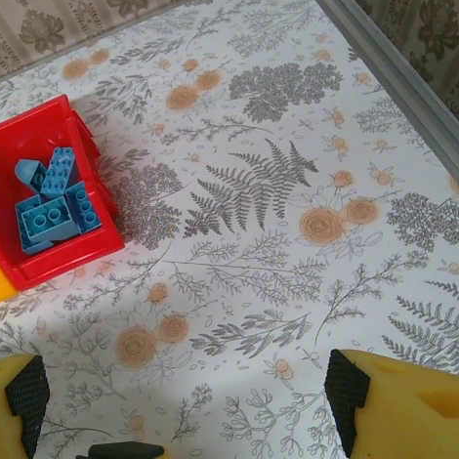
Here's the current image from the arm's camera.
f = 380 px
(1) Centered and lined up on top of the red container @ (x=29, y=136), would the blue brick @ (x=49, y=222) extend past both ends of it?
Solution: No
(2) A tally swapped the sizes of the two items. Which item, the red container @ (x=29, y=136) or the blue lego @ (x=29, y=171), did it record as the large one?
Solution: The blue lego
